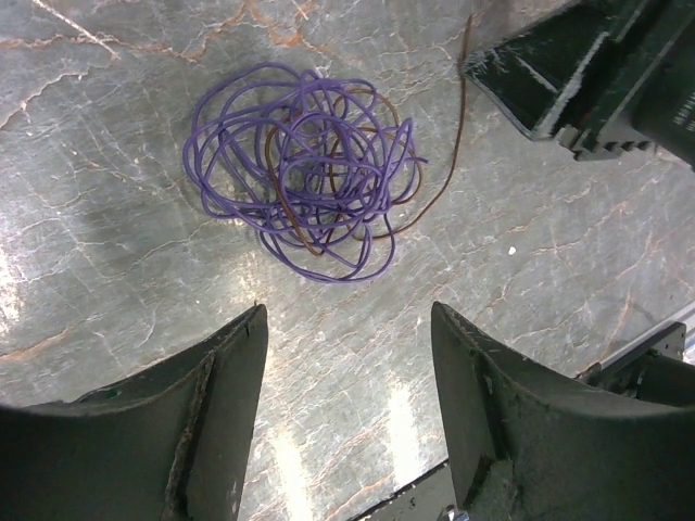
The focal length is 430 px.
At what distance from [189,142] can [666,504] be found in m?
0.19

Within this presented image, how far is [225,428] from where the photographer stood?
99mm

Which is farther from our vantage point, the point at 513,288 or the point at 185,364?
the point at 513,288

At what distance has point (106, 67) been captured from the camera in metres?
0.17

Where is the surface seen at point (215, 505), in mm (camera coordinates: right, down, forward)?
(-31, 54, 93)

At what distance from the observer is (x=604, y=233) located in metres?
0.39

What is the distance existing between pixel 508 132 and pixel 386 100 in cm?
10.9

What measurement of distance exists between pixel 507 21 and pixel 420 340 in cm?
22.0

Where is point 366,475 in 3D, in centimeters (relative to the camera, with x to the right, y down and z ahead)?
(0.8, 14.4, 28.5)

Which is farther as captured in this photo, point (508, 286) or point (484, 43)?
point (508, 286)

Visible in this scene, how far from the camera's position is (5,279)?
6.43 inches

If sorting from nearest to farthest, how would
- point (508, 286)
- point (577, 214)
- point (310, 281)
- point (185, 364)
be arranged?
point (185, 364) < point (310, 281) < point (508, 286) < point (577, 214)

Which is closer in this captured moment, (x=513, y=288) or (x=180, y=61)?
(x=180, y=61)

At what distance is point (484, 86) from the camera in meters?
0.24

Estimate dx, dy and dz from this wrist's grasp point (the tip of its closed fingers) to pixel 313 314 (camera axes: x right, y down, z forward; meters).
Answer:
(-0.021, 0.010, 0.090)

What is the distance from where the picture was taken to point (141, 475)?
6.1cm

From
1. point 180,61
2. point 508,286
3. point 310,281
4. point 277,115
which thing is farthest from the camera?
point 508,286

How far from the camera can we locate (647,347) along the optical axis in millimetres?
468

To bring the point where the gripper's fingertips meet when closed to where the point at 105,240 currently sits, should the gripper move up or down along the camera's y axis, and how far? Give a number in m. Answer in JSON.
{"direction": "up", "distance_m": 0.028}

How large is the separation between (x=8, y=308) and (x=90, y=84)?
0.309ft

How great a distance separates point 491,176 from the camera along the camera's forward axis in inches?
11.66

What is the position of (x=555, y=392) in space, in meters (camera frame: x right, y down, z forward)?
(0.036, 0.023, 0.075)

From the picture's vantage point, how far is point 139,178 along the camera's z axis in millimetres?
181

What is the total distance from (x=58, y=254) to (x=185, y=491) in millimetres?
137

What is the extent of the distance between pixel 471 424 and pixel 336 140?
166 millimetres

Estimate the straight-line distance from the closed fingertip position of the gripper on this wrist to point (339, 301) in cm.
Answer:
9.9

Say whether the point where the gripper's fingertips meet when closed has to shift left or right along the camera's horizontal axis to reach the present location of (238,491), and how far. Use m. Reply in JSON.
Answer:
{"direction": "left", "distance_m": 0.028}
